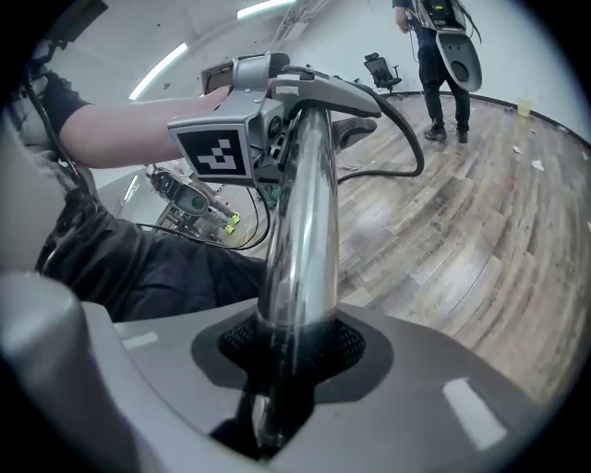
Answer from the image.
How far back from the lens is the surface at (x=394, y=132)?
129.0 cm
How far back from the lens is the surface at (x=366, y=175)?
115.7 cm
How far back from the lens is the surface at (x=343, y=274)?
78.3 cm
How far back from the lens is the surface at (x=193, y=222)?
276.3 cm
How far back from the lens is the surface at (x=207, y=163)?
9.2 cm
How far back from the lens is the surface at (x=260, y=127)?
8.0 cm
